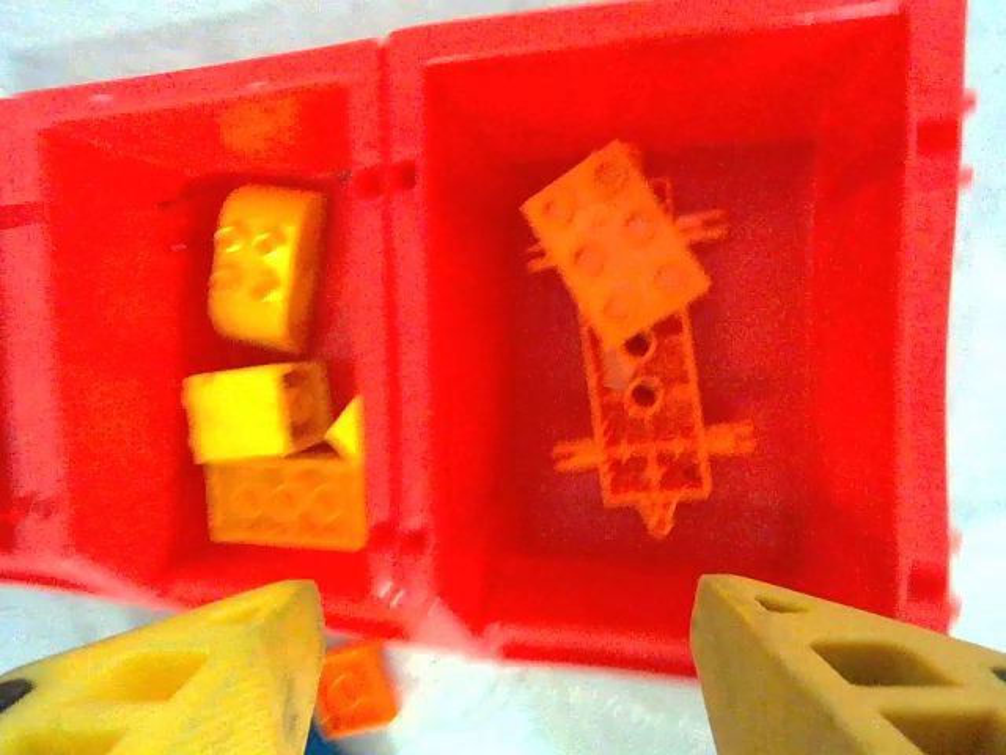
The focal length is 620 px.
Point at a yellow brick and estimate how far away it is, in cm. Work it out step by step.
Pixel: (268, 409)
Opposite edges: (189, 422), (329, 403)
Size in the image = √((329 − 189)² + (422 − 403)²) = 141 px
True size ≈ 5.0 cm
Distance from the camera = focal length × true size / size in the image = 620 × 5.0 / 141 = 22.0 cm
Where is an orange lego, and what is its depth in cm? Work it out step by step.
Pixel: (631, 271)
Opposite edges: (571, 170), (658, 319)
Size in the image = √((658 − 571)² + (319 − 170)²) = 173 px
True size ≈ 4.7 cm
Distance from the camera = focal length × true size / size in the image = 620 × 4.7 / 173 = 16.8 cm
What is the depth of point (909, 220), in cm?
12.0
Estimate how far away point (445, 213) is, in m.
0.16
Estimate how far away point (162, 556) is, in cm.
22.3
